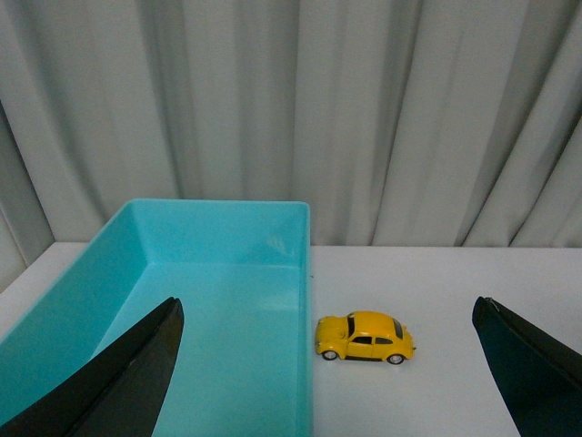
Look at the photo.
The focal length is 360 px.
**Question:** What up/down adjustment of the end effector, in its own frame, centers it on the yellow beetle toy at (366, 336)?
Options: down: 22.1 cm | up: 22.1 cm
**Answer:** down: 22.1 cm

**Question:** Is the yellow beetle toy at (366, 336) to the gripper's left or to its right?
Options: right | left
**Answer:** right

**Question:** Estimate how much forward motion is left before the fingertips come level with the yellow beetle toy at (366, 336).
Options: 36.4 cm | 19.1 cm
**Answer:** 19.1 cm

